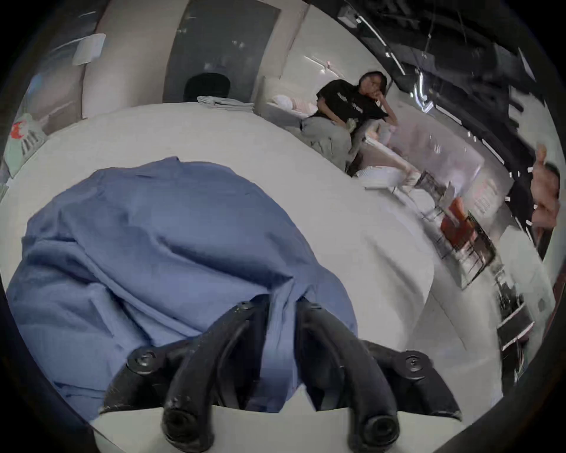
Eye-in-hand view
Question: From this vantage point, how far off is point (383, 112)? Reply in plain English.
Answer: Depth: 0.925 meters.

Question: Quick one: point (219, 351) or point (232, 295), which is farther out from the camera? Reply in plain English.
Answer: Point (232, 295).

Question: Which is closest to the camera between point (370, 278) and point (152, 221)? Reply in plain English.
Answer: Going with point (152, 221).

Question: What's the length of the vector from point (370, 278) to point (152, 221)? Reply in plain English.
Answer: Looks like 0.289 meters.

Question: Which one is less deep in the scene, point (365, 123) or point (220, 270)? Reply in plain English.
Answer: Should be point (220, 270).

Question: Compute the norm of the vector from point (220, 270) to point (219, 351). Reply in plain English.
Answer: approx 0.104 meters

